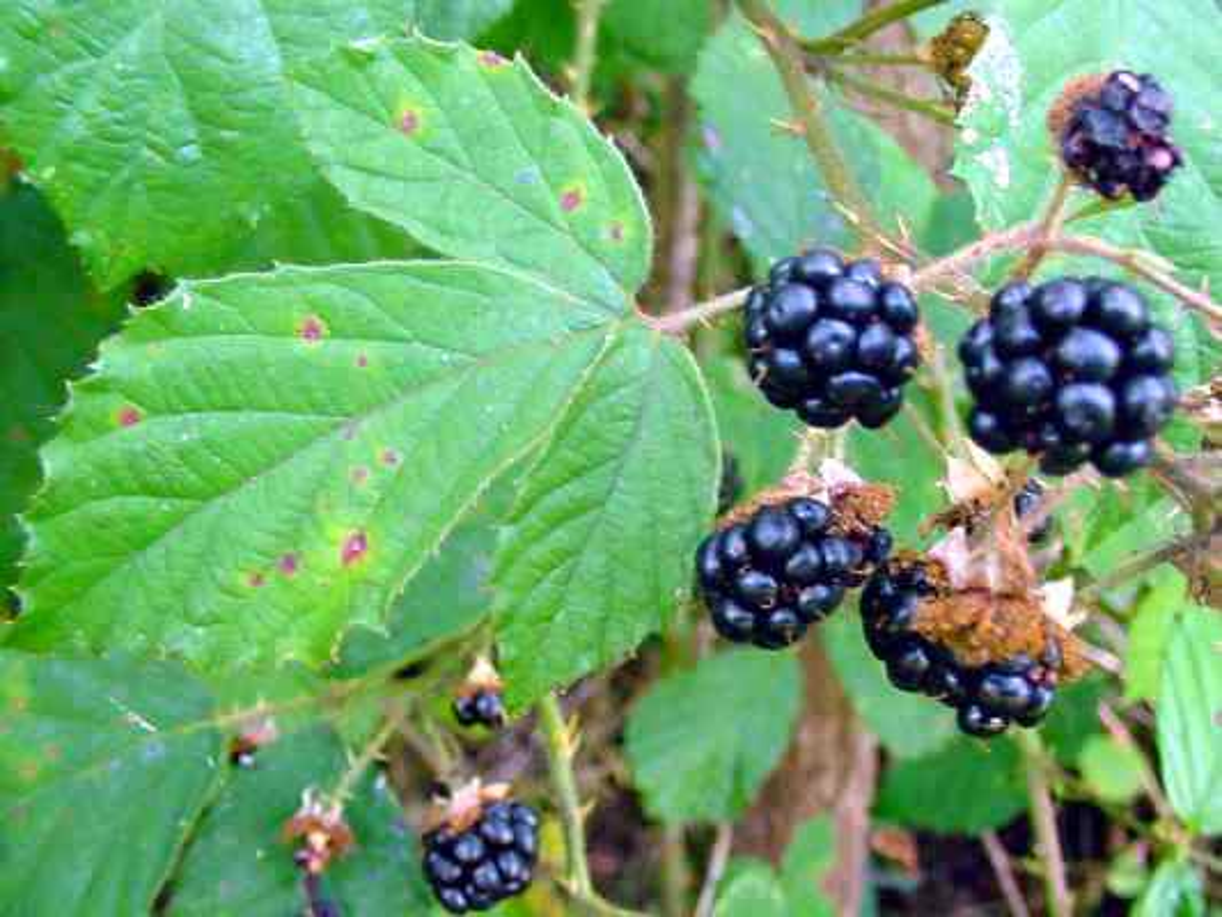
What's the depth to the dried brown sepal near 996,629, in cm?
Close to 19.2 centimeters.
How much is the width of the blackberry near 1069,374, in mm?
roughly 18 millimeters
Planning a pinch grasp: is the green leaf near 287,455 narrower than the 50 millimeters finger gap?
yep
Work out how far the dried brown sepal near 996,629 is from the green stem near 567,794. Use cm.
9.8 centimeters
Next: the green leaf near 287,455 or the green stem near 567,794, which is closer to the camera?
It looks like the green leaf is nearer.
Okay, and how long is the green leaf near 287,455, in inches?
around 2.5 inches
